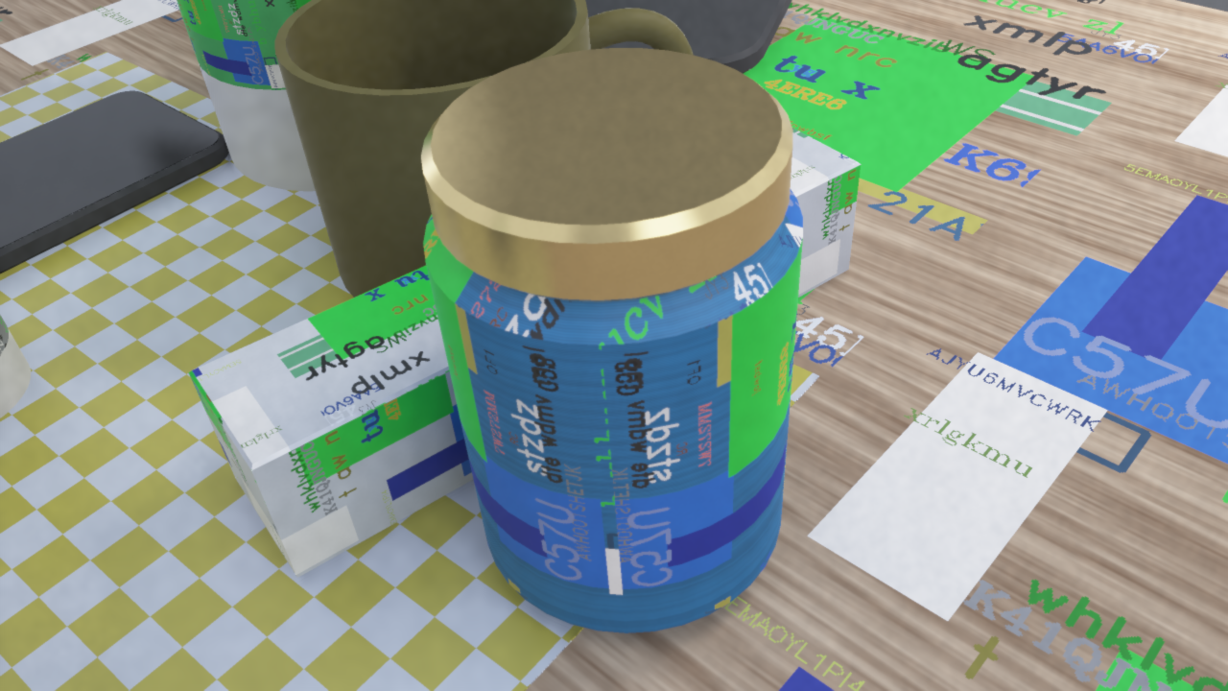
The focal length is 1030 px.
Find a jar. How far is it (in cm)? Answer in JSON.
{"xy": [620, 325], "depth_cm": 16.6}
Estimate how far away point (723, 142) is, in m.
0.172
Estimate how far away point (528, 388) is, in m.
0.177
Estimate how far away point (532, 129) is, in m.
0.180
